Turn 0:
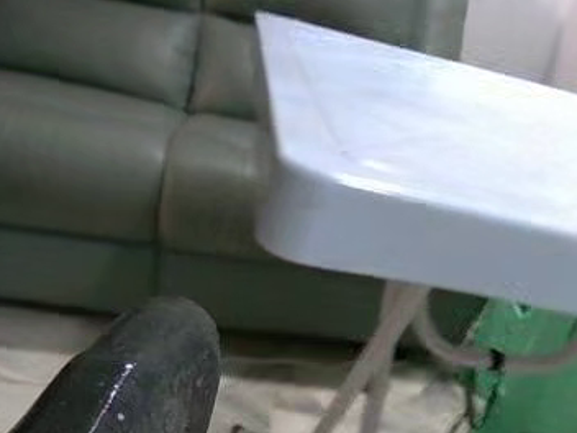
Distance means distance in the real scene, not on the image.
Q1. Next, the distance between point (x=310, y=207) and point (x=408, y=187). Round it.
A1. 5 cm

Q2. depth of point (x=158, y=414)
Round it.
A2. 8 cm

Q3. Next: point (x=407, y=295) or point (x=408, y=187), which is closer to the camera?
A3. point (x=408, y=187)

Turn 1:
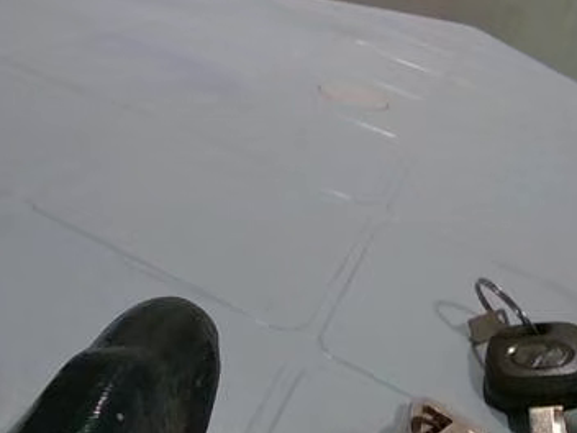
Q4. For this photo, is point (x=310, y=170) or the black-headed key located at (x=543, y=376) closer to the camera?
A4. the black-headed key located at (x=543, y=376)

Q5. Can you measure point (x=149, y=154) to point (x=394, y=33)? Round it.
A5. 52 cm

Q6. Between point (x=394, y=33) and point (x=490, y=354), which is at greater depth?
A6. point (x=394, y=33)

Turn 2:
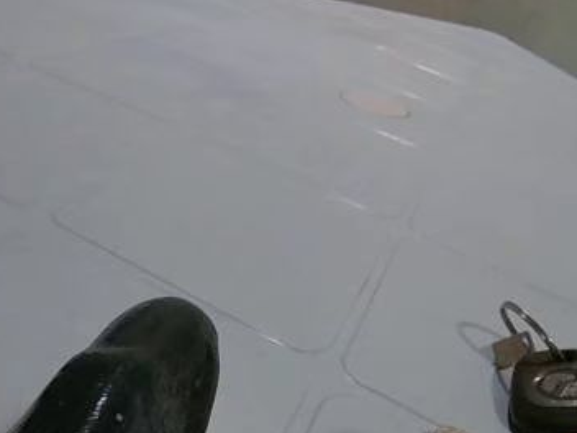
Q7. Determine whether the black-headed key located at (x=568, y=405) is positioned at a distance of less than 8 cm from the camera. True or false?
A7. false

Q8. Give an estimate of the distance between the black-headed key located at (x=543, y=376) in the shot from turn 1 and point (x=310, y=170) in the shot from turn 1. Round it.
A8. 17 cm

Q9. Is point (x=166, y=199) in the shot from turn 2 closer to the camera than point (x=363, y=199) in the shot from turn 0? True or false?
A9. true

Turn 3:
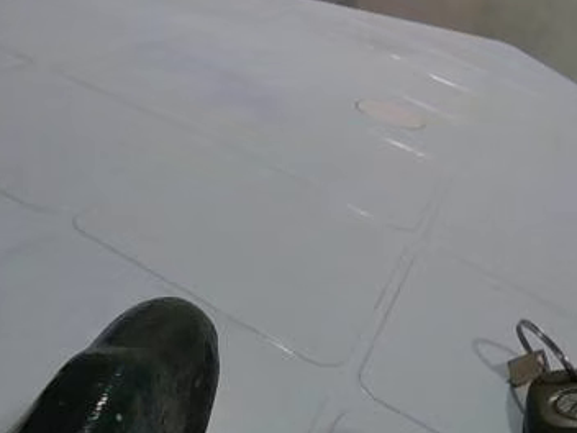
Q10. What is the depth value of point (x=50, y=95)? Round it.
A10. 34 cm

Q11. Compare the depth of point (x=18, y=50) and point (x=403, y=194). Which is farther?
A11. point (x=18, y=50)

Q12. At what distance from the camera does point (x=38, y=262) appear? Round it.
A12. 21 cm

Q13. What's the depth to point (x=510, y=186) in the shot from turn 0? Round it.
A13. 37 cm

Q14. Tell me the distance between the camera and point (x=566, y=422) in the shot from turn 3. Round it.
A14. 18 cm

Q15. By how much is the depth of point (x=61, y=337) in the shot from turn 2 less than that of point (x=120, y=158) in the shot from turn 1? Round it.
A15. 11 cm

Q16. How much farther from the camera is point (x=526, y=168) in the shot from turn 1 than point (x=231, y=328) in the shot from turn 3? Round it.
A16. 20 cm

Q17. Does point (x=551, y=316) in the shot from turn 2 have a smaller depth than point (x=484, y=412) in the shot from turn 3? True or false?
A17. false

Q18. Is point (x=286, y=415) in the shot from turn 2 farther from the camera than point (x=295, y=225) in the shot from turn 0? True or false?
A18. false

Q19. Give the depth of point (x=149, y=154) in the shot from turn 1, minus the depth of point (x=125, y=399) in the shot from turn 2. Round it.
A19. 23 cm

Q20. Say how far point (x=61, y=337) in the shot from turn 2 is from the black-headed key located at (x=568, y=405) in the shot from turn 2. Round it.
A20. 14 cm

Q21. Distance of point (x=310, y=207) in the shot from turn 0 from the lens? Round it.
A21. 31 cm

